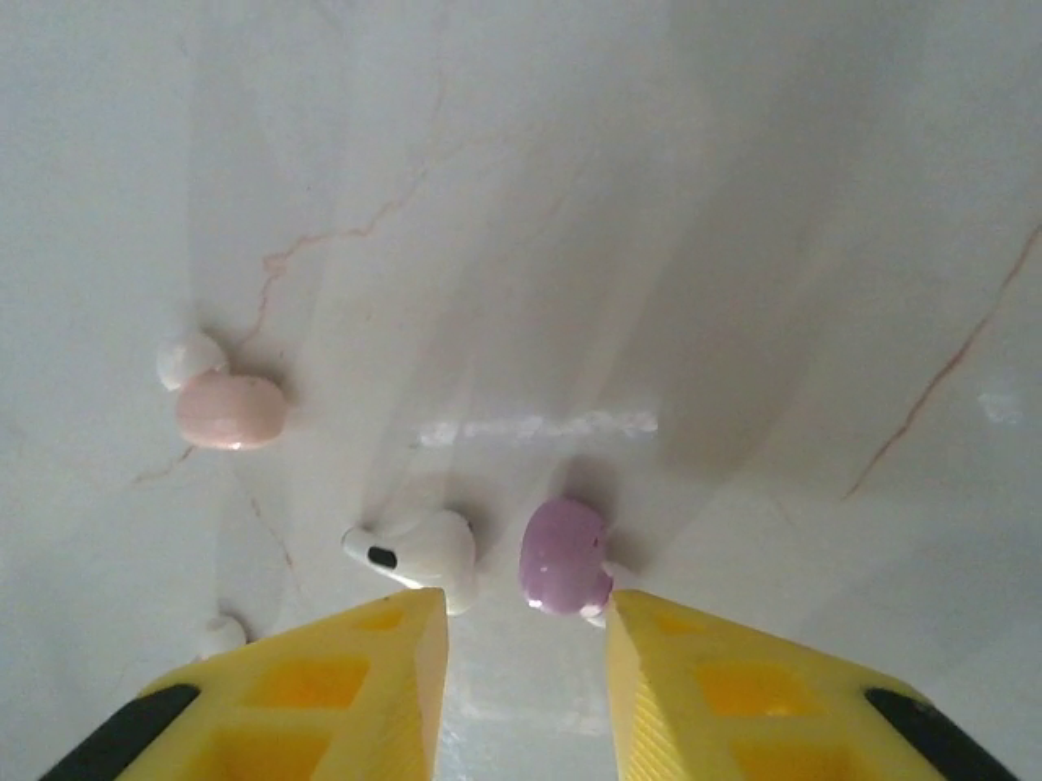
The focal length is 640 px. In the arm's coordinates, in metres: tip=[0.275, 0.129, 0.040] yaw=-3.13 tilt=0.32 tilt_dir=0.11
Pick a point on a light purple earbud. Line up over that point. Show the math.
Light purple earbud: at (562, 576)
Going straight down, the gripper lands at: (561, 536)
Error right in the image ≈ 0.001 m
Error up in the image ≈ -0.006 m
Image right, in the arm's axes = (cos(yaw), sin(yaw)) = (cos(-3.13), sin(-3.13)) = (-1.000, -0.012)
Image up, in the arm's axes = (-sin(yaw), cos(yaw)) = (0.012, -1.000)
Move = error right × image right + error up × image up = 0.001 × (-1.000, -0.012) + (-0.006) × (0.012, -1.000) = (-0.001, 0.006) m
New position = tip + move = (0.275, 0.129) + (-0.001, 0.006) = (0.274, 0.135) m
Length of the move = √((-0.001)² + 0.006²) = 0.006 m
Lined up before moving (within 0.02 m)? 0.006 < 0.02, so yes
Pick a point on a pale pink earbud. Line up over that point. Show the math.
Pale pink earbud: at (225, 410)
Going straight down, the gripper lands at: (561, 536)
Error right in the image ≈ -0.064 m
Error up in the image ≈ 0.015 m
Image right, in the arm's axes = (cos(yaw), sin(yaw)) = (cos(-3.13), sin(-3.13)) = (-1.000, -0.012)
Image up, in the arm's axes = (-sin(yaw), cos(yaw)) = (0.012, -1.000)
Move = error right × image right + error up × image up = -0.064 × (-1.000, -0.012) + 0.015 × (0.012, -1.000) = (0.064, -0.014) m
New position = tip + move = (0.275, 0.129) + (0.064, -0.014) = (0.339, 0.115) m
Length of the move = √(0.064² + (-0.014)²) = 0.066 m
Lined up before moving (within 0.02 m)? 0.066 ≥ 0.02, so no
